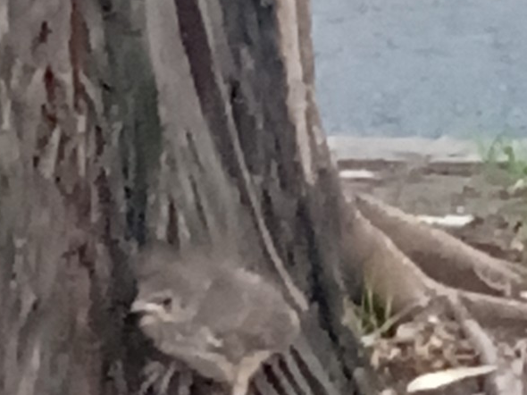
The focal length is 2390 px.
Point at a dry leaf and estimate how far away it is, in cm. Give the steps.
Position in the image: (446, 377)
Edge pixels: (406, 387), (494, 366)
Size in pixels = sqrt((494 - 406)^2 + (387 - 366)^2) = 90 px
Physical size: about 6.8 cm
Depth = focal length * physical size / size in pixels = 2390 * 6.8 / 90 = 180.6 cm
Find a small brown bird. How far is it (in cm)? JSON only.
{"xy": [213, 324], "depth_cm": 99.4}
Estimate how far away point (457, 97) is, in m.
2.54
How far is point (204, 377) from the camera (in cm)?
102.2
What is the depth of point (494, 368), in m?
1.80
